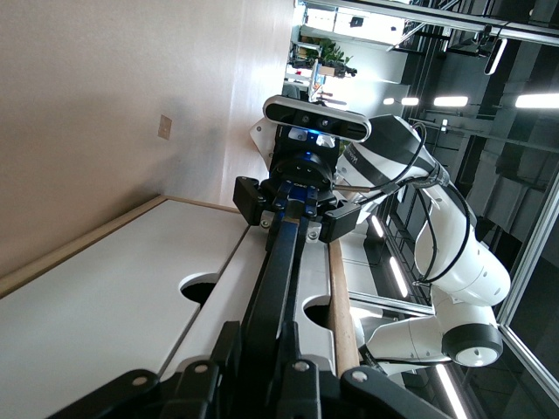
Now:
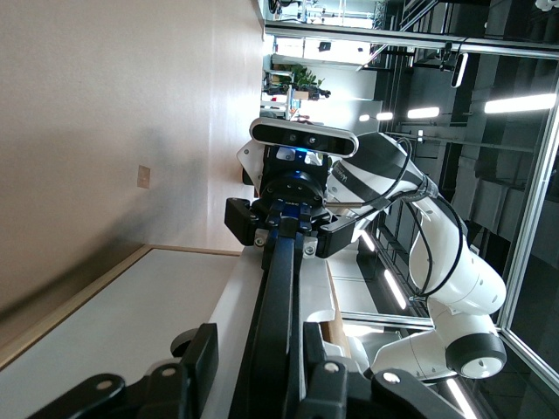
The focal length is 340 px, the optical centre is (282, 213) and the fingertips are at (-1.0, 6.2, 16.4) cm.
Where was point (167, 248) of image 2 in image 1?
[181, 200]
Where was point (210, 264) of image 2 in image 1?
[222, 219]
